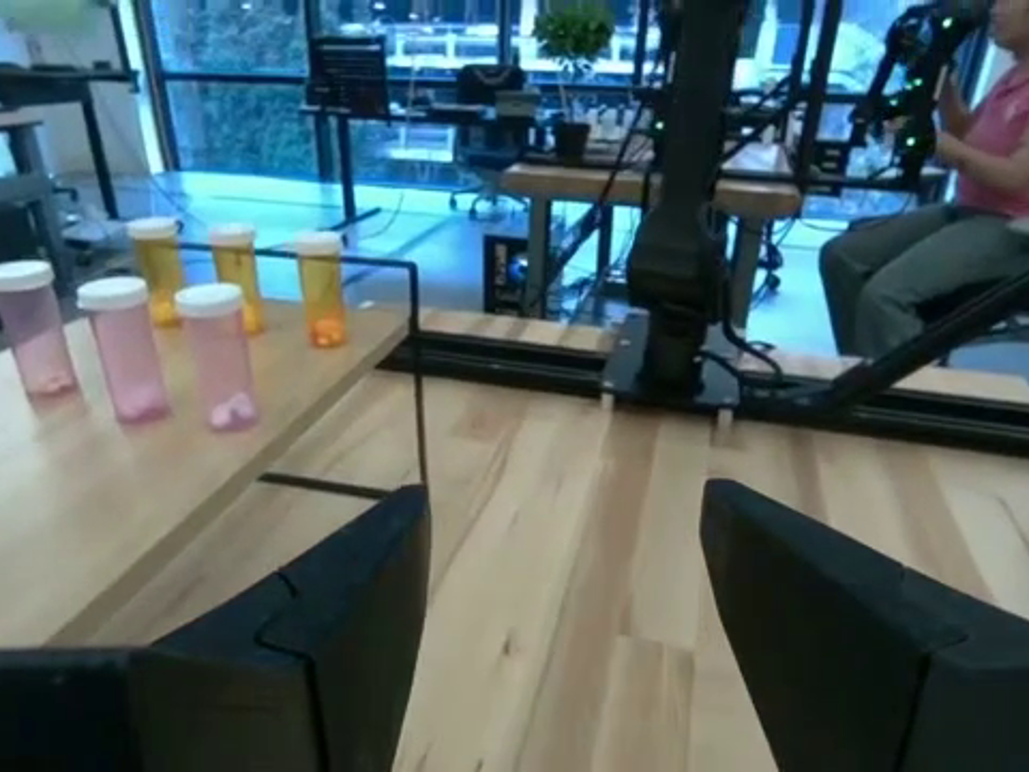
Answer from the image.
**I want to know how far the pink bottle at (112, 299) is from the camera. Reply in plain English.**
Somewhere near 0.297 meters.

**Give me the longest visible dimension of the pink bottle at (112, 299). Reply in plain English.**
Roughly 0.064 meters at its longest.

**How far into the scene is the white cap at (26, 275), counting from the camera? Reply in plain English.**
Around 0.314 meters.

